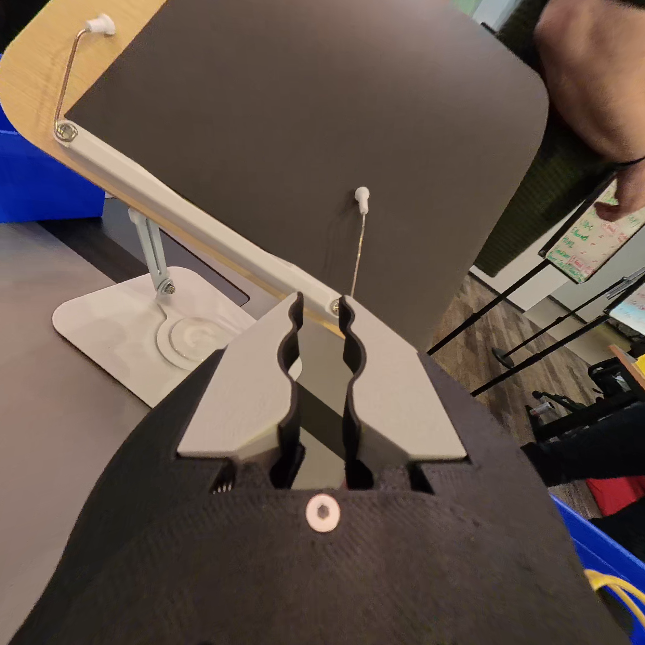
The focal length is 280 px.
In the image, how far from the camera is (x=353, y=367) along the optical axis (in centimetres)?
10.9

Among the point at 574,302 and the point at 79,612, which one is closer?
the point at 79,612

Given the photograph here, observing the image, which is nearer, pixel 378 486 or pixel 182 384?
pixel 378 486

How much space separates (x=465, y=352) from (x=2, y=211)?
2.66 m

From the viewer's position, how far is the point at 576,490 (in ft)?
5.98

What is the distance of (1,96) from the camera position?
17.3cm

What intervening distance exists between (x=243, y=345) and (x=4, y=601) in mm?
216

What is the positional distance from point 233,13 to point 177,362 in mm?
288

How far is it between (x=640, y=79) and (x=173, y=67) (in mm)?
304

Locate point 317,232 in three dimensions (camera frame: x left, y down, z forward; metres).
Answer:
(0.004, -0.065, 0.198)

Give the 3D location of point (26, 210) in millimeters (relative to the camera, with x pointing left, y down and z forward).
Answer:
(326, -124, 302)

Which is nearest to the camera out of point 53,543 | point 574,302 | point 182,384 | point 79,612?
point 79,612

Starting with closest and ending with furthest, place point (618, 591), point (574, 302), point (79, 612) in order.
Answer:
point (79, 612) → point (618, 591) → point (574, 302)

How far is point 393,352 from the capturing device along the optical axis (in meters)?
0.09

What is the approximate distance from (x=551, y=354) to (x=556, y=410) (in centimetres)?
140.6

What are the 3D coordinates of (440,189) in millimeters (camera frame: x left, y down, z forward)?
(-94, -105, 219)

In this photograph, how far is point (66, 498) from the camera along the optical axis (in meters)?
0.19

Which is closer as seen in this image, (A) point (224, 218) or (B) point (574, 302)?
(A) point (224, 218)

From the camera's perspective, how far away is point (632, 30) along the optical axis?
163mm

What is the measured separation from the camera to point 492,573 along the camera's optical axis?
0.141 ft

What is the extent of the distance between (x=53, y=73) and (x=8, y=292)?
0.19m

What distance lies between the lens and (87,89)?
177mm

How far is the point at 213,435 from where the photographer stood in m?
0.07
